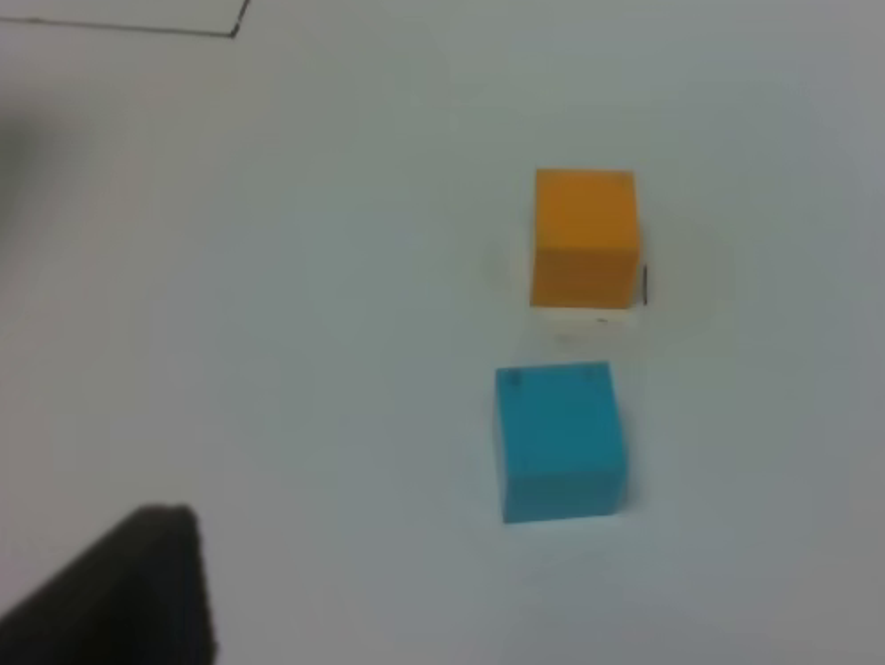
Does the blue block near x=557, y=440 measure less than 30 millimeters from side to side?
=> nope
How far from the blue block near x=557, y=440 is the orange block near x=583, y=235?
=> 88 millimeters
